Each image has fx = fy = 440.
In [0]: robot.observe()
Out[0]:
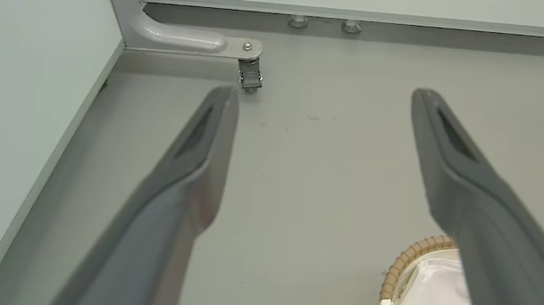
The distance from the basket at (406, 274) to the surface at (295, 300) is 0.148m.
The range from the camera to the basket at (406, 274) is 0.352m.
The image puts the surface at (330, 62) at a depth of 0.661m.
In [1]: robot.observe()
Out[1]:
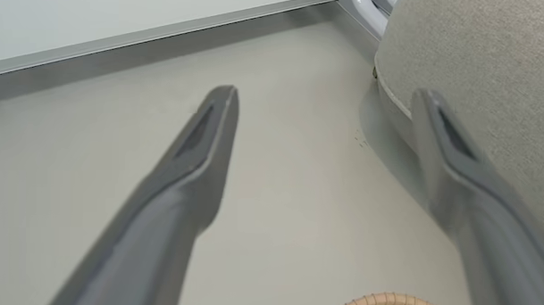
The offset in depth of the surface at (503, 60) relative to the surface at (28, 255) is -0.065m.
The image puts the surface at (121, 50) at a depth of 0.588m.
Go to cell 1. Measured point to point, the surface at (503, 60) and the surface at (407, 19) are 0.117m apart.
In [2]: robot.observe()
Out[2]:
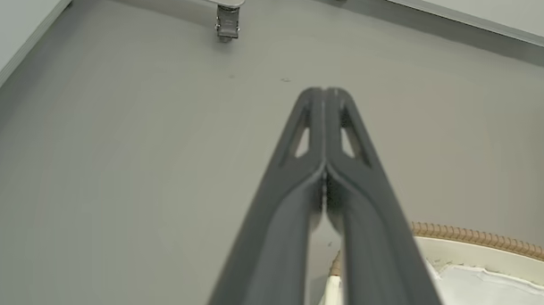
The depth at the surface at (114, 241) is 0.435m.
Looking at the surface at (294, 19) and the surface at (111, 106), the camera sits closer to the surface at (111, 106).
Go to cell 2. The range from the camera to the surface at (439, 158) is 0.568m.
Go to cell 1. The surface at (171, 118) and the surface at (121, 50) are 0.136m apart.
